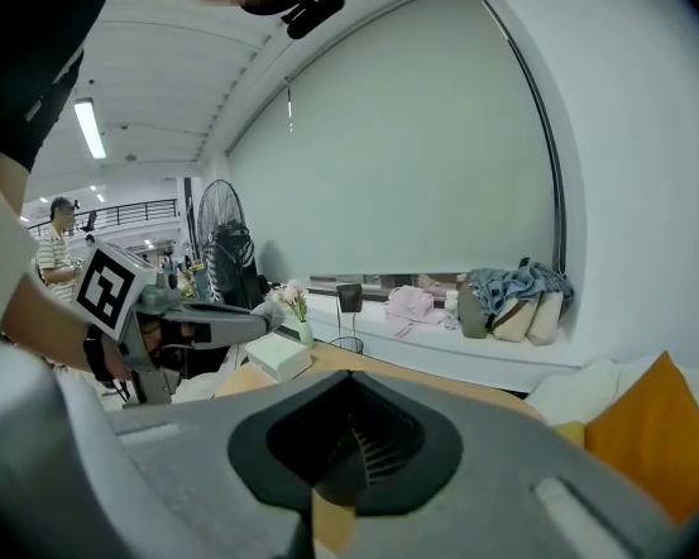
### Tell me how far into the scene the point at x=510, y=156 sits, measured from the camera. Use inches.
That's 24.1 in.

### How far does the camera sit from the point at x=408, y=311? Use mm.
989 mm, roughly.

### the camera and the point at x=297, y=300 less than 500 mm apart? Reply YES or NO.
NO

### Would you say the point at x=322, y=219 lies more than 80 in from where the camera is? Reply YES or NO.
NO

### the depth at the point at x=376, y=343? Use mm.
Roughly 1061 mm from the viewpoint.

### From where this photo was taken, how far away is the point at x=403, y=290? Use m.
I'd estimate 1.072 m.

